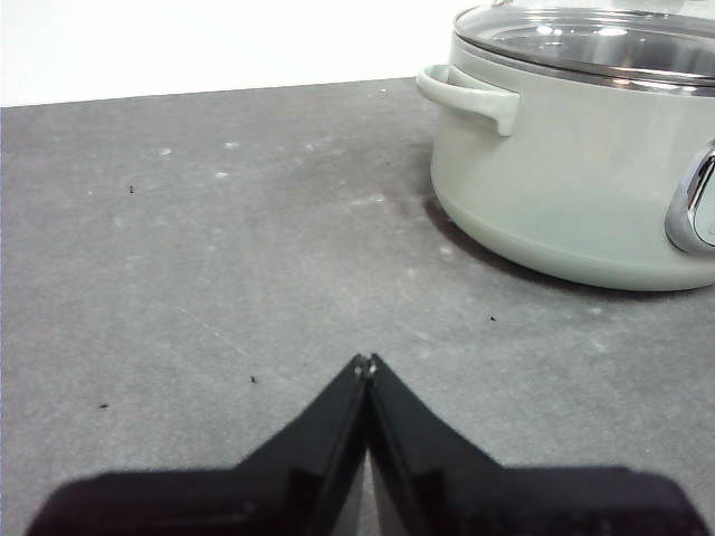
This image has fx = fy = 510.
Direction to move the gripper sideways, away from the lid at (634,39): left.
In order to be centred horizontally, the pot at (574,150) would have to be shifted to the left.
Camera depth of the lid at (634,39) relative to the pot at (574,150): farther.
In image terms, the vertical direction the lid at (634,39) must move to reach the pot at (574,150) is down.
